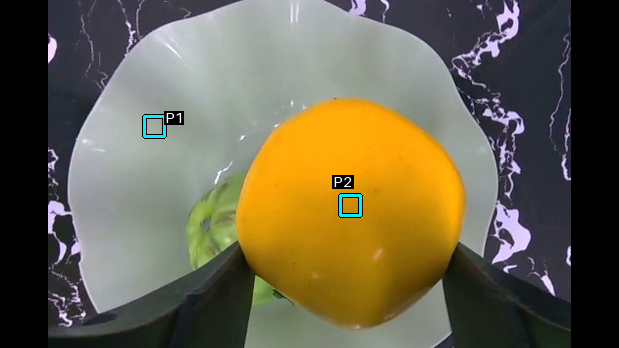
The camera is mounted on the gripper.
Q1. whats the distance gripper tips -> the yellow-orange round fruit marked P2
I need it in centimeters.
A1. 3.5

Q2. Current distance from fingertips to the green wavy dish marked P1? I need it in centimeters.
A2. 14.4

